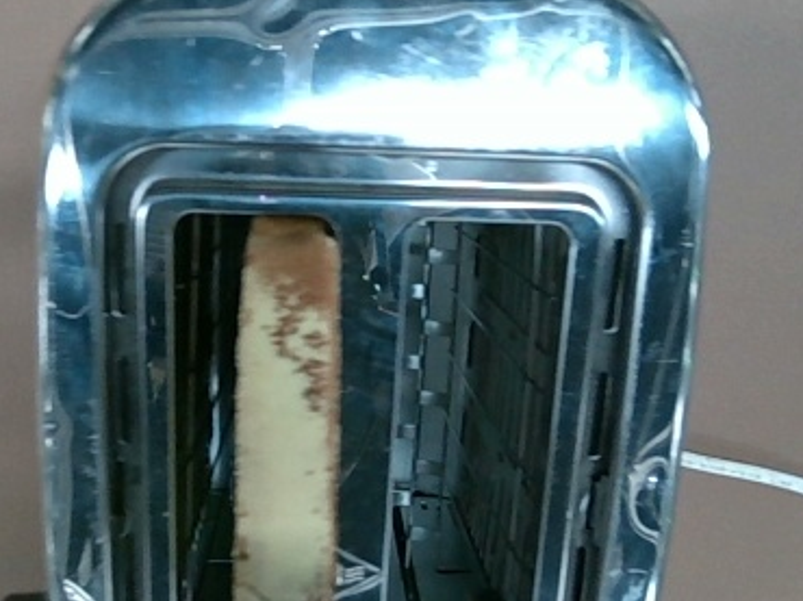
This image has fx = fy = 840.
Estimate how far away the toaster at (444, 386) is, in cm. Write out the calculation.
Actual span ≈ 15.0 cm
Edges: (42, 386), (686, 386)
Span in the image = 686 - 42 = 644 px
Distance = focal length * actual span / span in the image = 840 * 15.0 / 644 = 19.6 cm
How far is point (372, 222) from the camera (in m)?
0.184
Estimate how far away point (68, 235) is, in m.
0.185
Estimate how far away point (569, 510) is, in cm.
20.9
